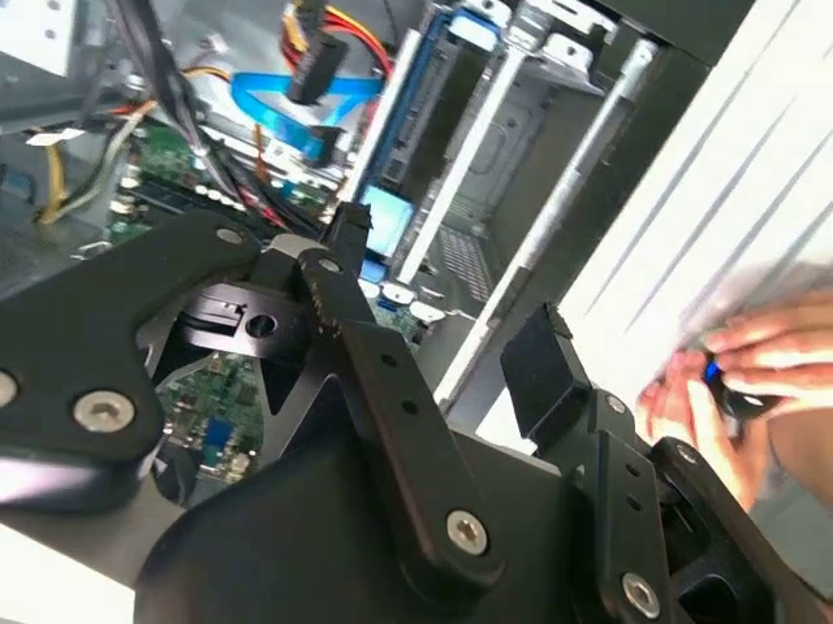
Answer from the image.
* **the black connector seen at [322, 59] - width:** 0.012 meters
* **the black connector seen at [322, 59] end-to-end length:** 0.025 meters
